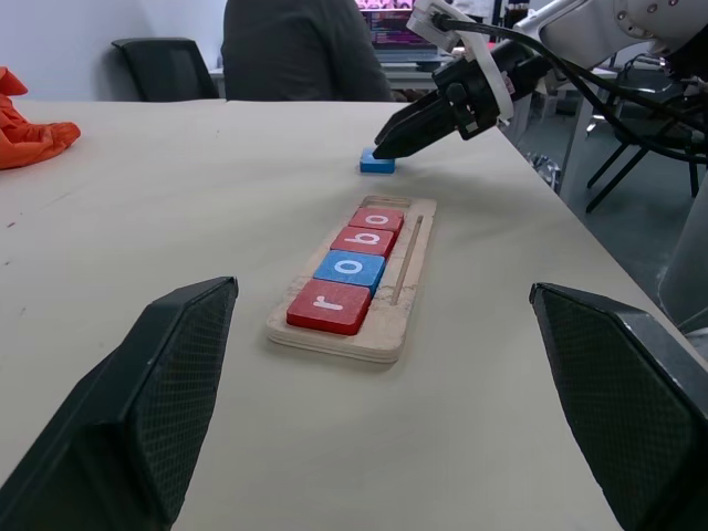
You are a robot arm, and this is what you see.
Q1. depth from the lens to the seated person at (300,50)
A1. Roughly 94.7 centimetres.

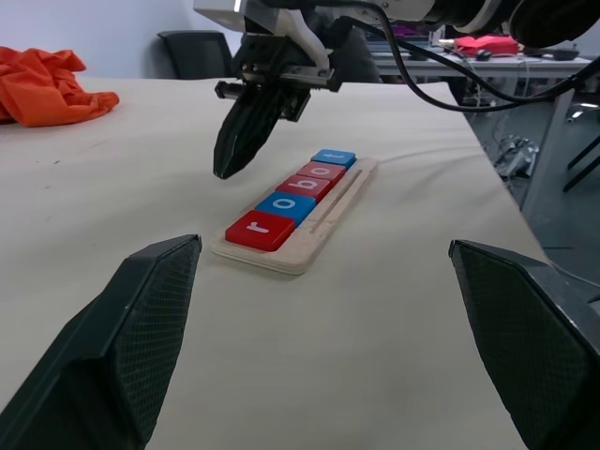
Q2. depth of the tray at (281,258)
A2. Roughly 18.3 centimetres.

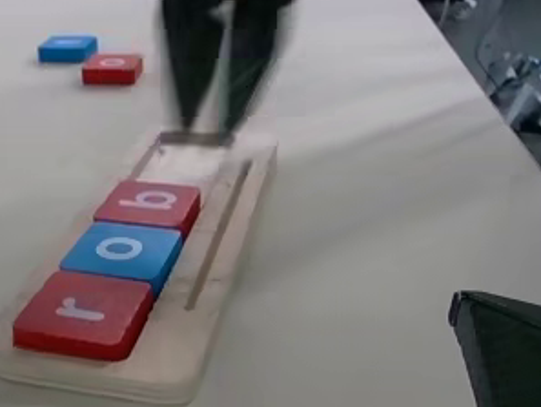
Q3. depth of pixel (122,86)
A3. Roughly 38.6 centimetres.

